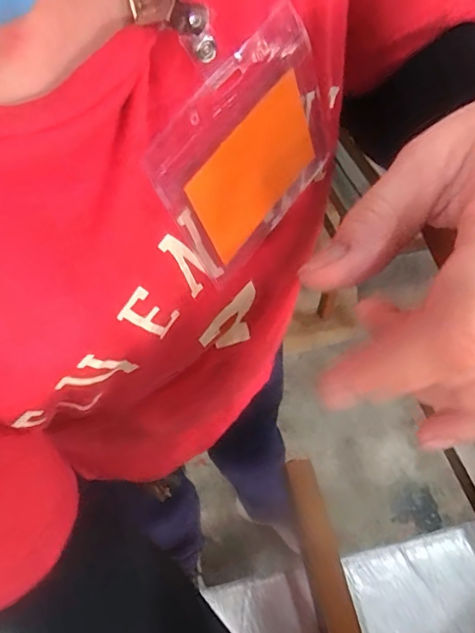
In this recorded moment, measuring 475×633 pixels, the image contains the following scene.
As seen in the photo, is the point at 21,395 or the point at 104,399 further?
the point at 104,399

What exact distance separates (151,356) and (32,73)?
0.436 ft

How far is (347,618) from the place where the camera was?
0.523m

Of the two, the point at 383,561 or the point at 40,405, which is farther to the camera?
the point at 383,561

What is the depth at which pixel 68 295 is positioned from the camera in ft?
0.622

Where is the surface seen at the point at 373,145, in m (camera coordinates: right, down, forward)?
(0.089, -0.112, 0.328)

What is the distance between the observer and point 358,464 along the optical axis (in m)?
1.397

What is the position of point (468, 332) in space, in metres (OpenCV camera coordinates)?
(0.055, 0.004, 0.120)

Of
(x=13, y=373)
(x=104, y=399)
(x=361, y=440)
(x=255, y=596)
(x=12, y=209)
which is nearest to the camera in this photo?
(x=12, y=209)

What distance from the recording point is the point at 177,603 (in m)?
0.349

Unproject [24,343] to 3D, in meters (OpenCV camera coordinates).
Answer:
(-0.081, 0.010, 0.190)

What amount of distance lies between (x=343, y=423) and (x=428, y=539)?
0.838 metres

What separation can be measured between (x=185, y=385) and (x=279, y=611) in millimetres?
354

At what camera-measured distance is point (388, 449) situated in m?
1.385

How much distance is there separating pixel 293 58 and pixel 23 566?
277 millimetres

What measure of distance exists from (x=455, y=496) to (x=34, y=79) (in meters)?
1.397

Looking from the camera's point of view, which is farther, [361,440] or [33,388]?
[361,440]

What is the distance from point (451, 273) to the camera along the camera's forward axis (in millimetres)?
126

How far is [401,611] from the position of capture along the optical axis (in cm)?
56.0

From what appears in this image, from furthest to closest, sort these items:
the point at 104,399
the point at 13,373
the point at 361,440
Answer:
1. the point at 361,440
2. the point at 104,399
3. the point at 13,373

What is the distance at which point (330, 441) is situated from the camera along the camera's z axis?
4.721 ft

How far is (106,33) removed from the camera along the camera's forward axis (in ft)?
0.588

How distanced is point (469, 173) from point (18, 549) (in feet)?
0.864
